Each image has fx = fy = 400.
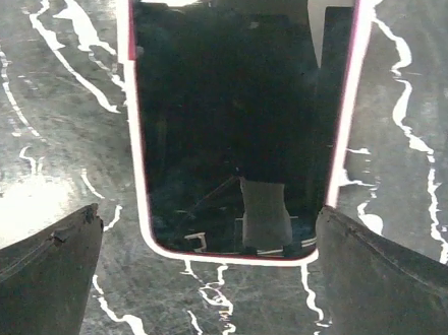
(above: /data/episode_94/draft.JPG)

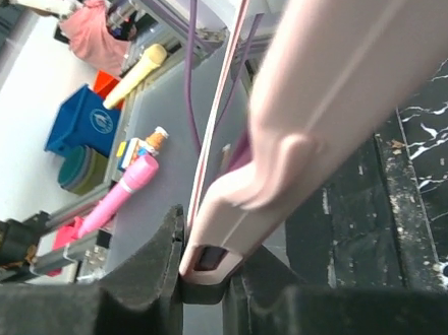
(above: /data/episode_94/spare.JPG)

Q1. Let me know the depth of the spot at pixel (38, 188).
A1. Somewhere near 2274 millimetres.

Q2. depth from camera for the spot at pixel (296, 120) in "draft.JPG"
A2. About 142 millimetres from the camera.

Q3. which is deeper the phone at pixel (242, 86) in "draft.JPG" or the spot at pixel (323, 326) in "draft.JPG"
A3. Farther: the spot at pixel (323, 326) in "draft.JPG"

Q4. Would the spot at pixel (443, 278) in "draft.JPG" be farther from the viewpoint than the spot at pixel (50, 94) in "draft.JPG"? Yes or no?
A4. No

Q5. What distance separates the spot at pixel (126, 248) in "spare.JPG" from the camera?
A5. 689 millimetres.

